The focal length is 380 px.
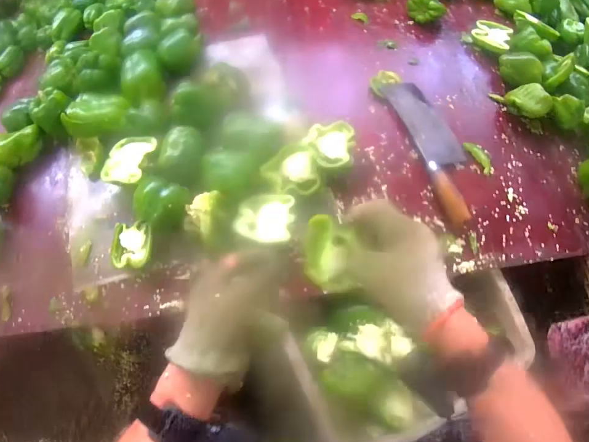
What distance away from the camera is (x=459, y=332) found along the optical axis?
26.8 centimetres

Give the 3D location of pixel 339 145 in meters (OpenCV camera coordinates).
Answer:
(0.064, -0.109, 0.532)

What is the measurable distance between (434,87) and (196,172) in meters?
0.434

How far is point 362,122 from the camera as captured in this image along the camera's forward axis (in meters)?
0.590

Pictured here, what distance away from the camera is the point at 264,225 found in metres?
0.487

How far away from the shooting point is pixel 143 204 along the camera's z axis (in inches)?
18.56

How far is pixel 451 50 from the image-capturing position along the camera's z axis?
659mm

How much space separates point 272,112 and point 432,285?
39.5 centimetres

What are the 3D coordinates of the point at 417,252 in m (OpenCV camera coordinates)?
(0.098, 0.023, 0.293)

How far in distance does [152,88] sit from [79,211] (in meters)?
0.233

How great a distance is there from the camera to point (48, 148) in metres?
0.585

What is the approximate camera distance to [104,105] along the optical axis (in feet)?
1.839

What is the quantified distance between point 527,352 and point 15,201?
90.9 centimetres

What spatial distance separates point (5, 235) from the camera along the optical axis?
20.87 inches

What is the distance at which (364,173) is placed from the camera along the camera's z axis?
1.753 feet

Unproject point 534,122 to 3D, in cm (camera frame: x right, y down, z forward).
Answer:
(44.0, -20.1, 58.3)
